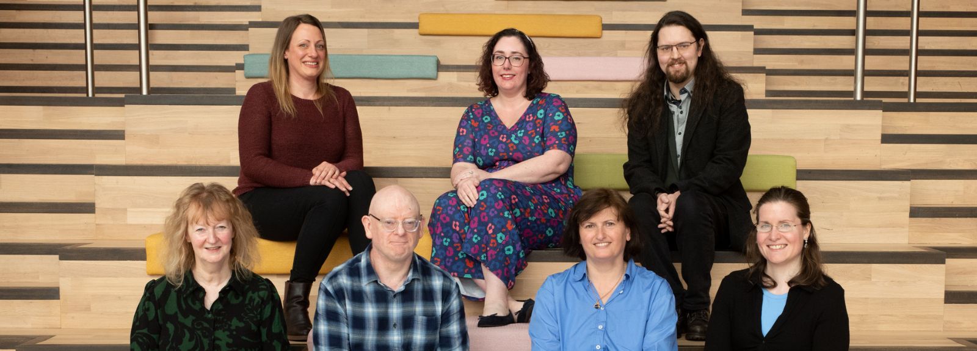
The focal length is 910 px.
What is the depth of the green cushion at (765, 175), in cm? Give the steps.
Endpoints: (741, 174), (797, 174)
Actual size ≈ 18.8 cm
Size in pixels = 797 - 741 = 56 px
Depth = focal length · actual size / size in pixels = 910 · 18.8 / 56 = 305.5 cm
